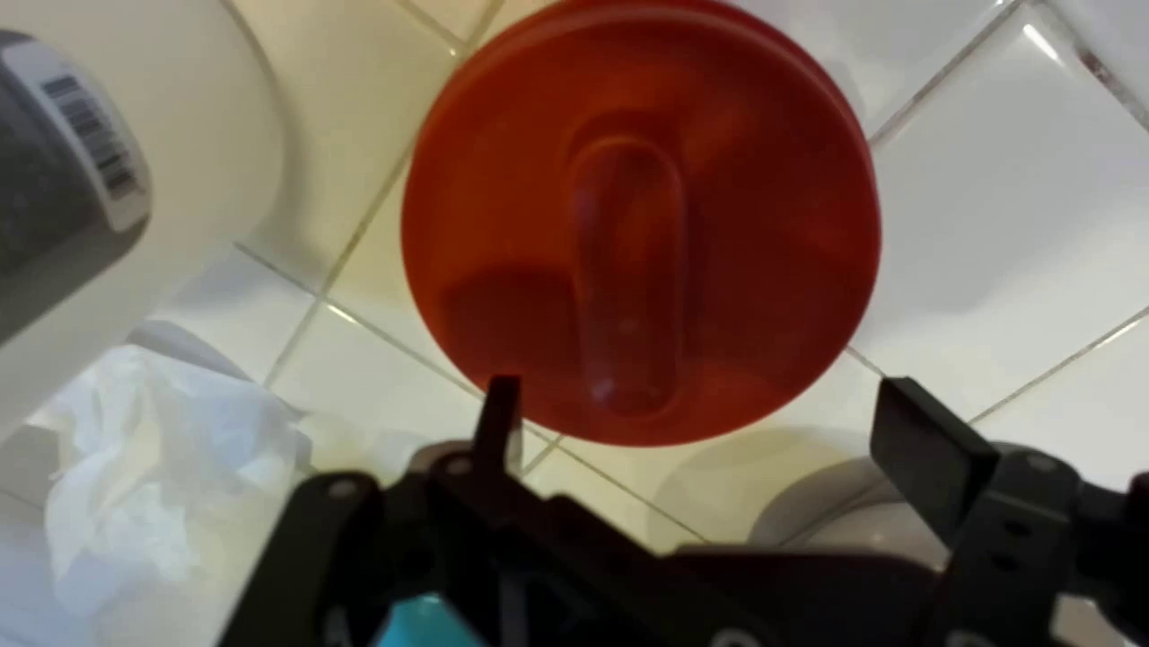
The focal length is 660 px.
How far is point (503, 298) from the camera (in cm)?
16.8
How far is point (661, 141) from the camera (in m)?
0.138
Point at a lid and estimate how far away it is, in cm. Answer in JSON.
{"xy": [640, 203], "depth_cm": 14.1}
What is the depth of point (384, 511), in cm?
11.0
